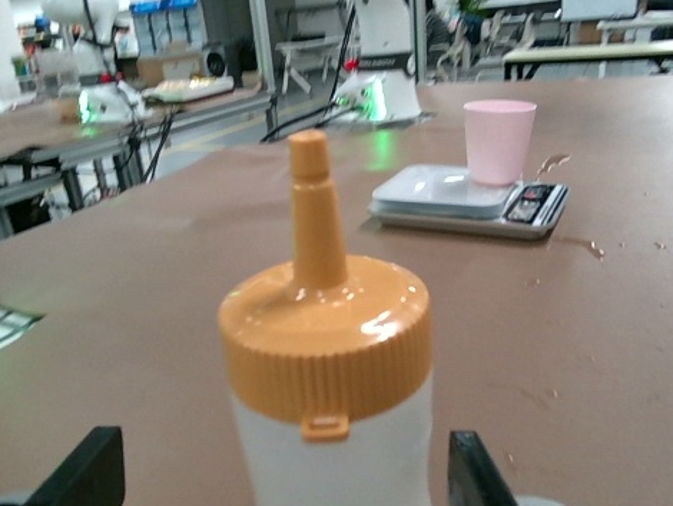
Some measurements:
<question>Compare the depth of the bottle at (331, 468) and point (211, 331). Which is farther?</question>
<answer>point (211, 331)</answer>
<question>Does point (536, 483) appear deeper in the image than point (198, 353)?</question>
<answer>no</answer>
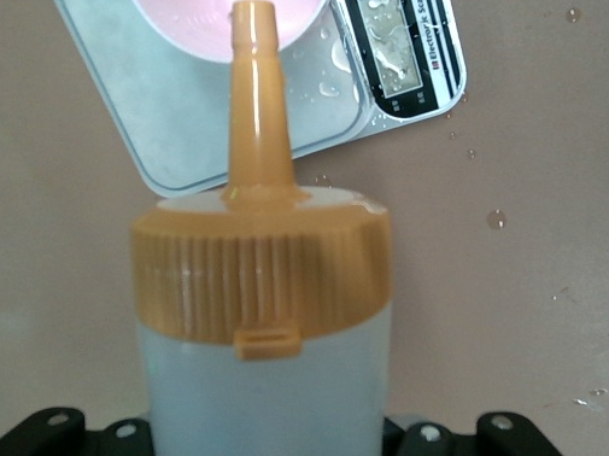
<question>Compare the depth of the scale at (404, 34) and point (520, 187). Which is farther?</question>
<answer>point (520, 187)</answer>
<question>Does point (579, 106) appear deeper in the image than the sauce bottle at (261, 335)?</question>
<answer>yes</answer>
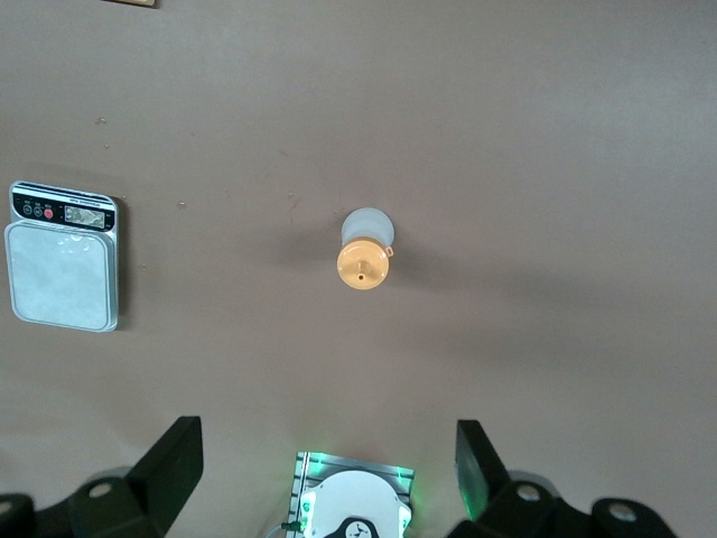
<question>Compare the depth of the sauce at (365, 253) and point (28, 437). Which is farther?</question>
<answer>point (28, 437)</answer>
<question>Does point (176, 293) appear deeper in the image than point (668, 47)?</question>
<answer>yes</answer>
